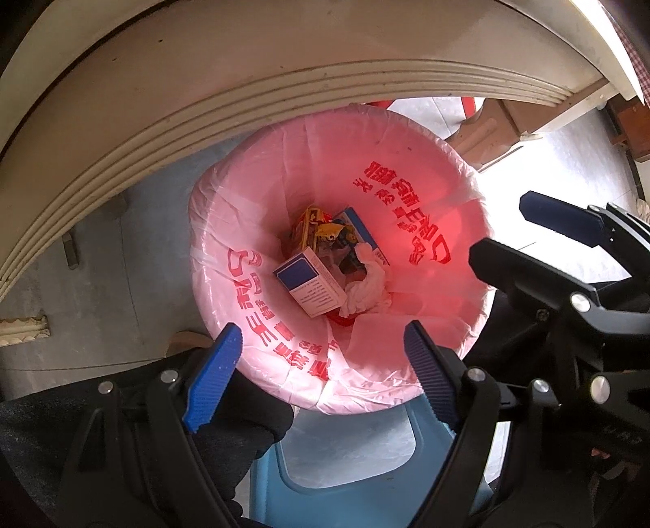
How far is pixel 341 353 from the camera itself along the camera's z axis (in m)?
0.252

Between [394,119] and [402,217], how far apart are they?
0.146 meters

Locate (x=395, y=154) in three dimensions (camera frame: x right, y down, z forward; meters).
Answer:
(0.071, -0.108, 0.229)

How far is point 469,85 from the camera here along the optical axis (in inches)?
3.84

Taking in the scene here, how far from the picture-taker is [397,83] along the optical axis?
0.306 feet

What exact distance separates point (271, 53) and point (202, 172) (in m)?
0.459

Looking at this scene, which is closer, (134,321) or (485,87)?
(485,87)

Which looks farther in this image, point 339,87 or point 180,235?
point 180,235

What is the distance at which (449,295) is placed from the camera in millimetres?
228

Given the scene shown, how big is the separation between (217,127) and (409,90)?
3.73 inches

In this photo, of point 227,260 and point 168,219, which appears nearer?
point 227,260

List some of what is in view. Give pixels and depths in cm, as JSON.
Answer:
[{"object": "blue plastic stool", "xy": [349, 467], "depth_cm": 42.7}, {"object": "blue-and-white box", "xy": [311, 286], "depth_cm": 31.9}, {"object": "round table", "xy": [244, 81], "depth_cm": 6.8}, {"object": "pink liner", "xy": [252, 228], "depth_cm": 25.4}, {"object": "yellow snack wrapper", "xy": [321, 234], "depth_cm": 34.0}]

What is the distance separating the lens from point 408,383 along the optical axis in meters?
0.181

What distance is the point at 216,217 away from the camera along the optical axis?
0.598ft

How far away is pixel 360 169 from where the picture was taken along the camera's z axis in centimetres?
27.4

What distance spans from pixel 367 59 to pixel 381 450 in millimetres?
633

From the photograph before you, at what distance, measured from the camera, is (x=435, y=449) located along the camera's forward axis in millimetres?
244

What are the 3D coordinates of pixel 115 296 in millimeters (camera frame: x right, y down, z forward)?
(-472, 79, 411)
